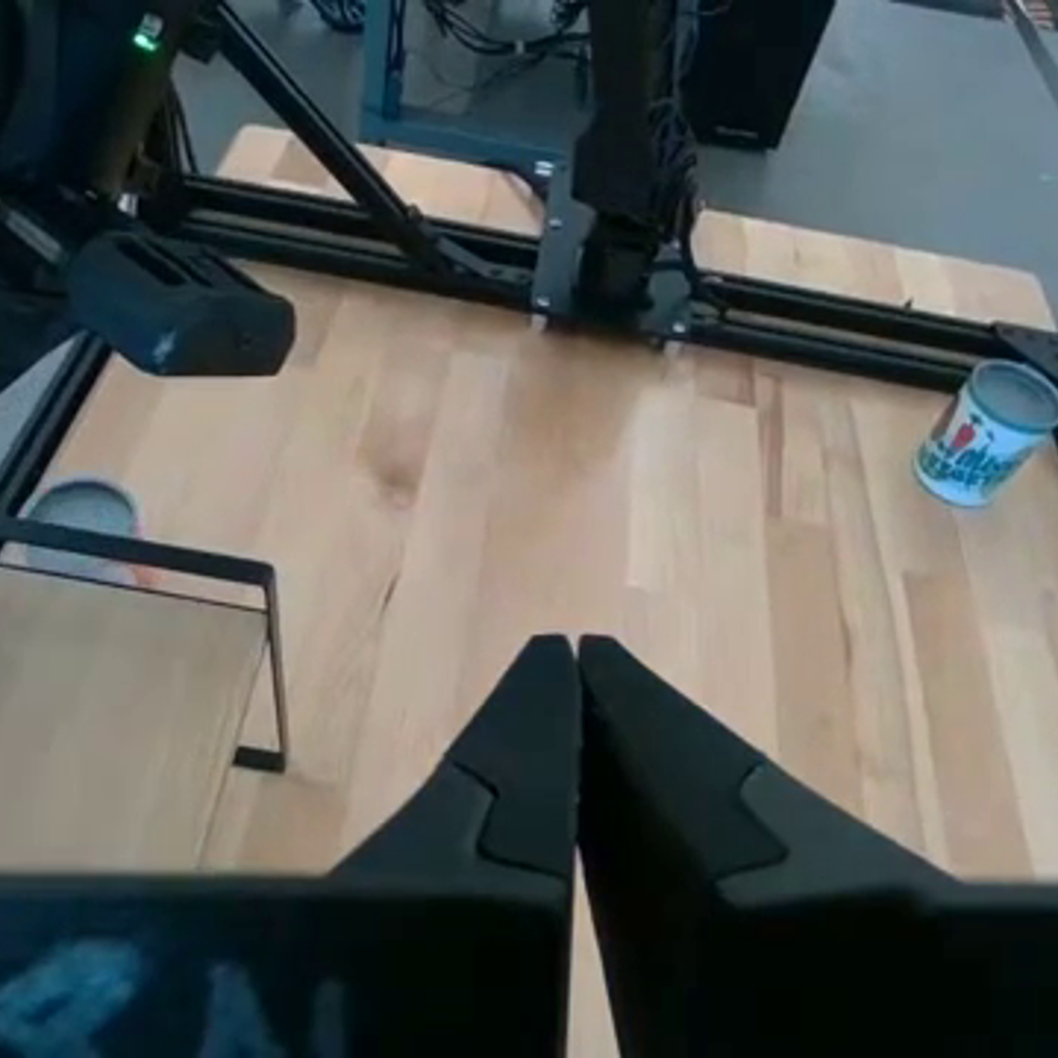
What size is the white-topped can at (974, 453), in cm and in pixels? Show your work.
True size ≈ 10.5 cm
Endpoints: (940, 499), (1036, 372)
Size in pixels = √((1036 − 940)² + (499 − 372)²) = 159 px
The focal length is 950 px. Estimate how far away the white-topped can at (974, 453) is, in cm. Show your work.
Depth = focal length × true size / size in pixels = 950 × 10.5 / 159 = 62.7 cm
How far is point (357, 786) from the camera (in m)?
0.505
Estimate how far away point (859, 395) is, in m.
0.744
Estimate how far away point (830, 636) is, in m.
0.600
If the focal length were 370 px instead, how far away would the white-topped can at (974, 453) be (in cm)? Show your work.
Depth = focal length × true size / size in pixels = 370 × 10.5 / 159 = 24.4 cm
